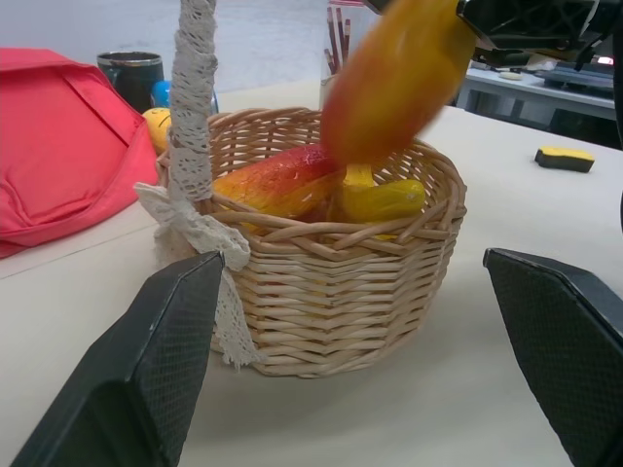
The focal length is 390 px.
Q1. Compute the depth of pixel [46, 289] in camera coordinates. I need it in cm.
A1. Its depth is about 27.5 cm.

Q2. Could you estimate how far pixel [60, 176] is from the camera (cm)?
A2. The camera is 35.0 cm from pixel [60, 176].

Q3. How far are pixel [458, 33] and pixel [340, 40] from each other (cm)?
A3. Approximately 42.8 cm.

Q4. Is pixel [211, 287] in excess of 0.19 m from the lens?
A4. Nope

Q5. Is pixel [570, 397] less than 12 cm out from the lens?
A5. Yep

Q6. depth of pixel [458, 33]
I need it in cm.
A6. Its depth is about 15.5 cm.

